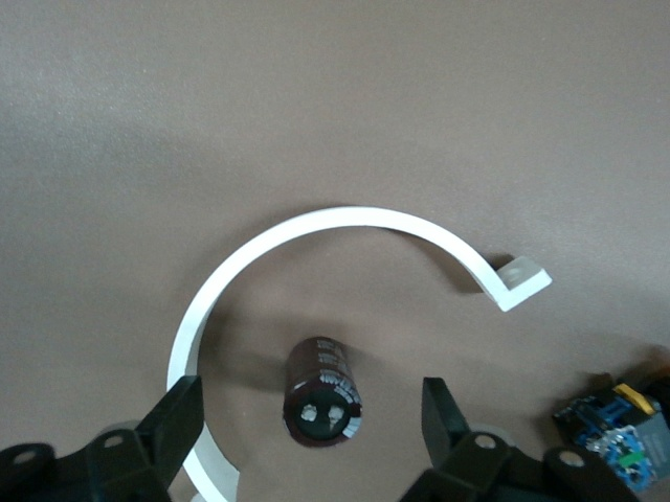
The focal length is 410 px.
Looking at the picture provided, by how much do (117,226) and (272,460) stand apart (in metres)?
0.133

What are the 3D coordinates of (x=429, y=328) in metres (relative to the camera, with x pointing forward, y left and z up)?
(0.197, -0.044, -0.036)

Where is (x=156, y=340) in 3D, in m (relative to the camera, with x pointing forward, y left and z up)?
(0.186, 0.084, -0.039)

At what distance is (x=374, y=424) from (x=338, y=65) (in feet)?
0.558

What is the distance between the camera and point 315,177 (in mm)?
183

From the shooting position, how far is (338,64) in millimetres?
178

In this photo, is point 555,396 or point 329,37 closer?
point 329,37

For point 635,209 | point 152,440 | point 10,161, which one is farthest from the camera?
point 635,209

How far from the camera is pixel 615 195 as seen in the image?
0.644 feet

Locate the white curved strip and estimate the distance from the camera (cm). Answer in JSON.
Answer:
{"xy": [311, 223], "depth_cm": 16.1}

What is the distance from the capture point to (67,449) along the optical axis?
7.46 inches

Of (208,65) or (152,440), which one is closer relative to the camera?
(152,440)

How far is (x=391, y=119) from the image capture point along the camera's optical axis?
0.183 meters

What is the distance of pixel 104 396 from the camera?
0.187 m

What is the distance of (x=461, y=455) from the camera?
10.5cm

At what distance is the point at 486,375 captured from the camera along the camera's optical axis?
0.203 meters

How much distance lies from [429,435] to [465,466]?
50 mm

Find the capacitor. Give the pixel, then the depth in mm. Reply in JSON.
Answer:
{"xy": [322, 390], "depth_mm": 149}

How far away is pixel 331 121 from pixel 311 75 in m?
0.021
